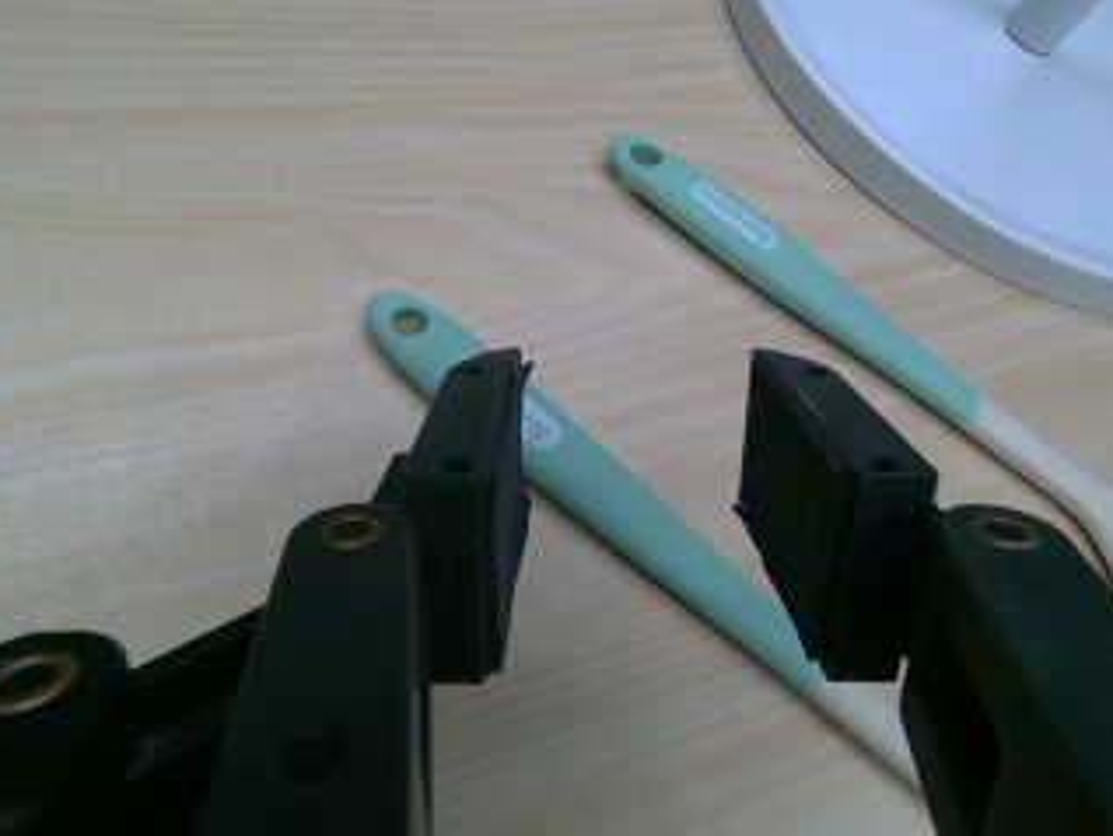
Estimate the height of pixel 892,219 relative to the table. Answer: 0.0 centimeters.
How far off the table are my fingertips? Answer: 3.9 centimeters.
